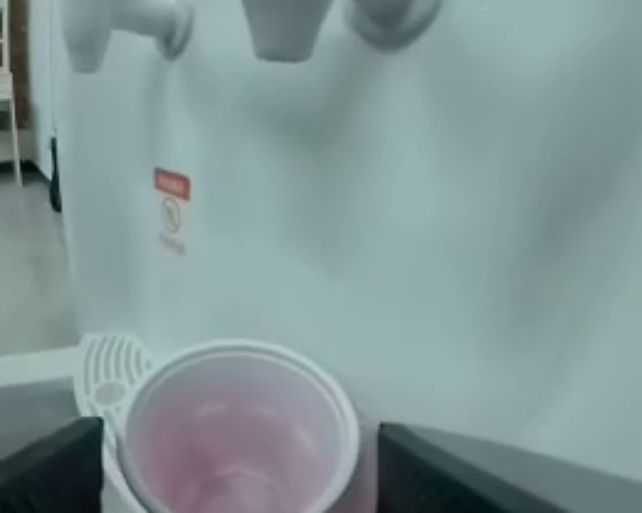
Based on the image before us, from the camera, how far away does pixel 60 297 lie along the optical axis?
3.254 feet

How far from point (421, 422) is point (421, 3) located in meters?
0.12

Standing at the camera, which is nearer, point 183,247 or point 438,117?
point 438,117

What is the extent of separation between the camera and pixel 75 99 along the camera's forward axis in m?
0.17

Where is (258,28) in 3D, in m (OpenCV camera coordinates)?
(-0.011, -0.044, 0.063)

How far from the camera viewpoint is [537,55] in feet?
0.24

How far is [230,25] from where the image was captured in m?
0.12

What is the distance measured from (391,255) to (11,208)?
7.277ft

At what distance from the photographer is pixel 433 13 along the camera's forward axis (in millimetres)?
85

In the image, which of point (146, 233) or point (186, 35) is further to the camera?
point (146, 233)

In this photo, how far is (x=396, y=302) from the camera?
0.11 meters

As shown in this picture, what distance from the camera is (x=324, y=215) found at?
12.1cm

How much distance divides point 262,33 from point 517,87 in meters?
0.06

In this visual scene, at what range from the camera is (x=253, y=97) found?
0.419 feet

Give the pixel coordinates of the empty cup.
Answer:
[235,447]

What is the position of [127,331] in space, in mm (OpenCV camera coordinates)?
(-134, 55, 235)

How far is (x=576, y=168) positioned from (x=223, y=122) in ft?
0.39

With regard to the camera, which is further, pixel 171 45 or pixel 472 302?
pixel 171 45
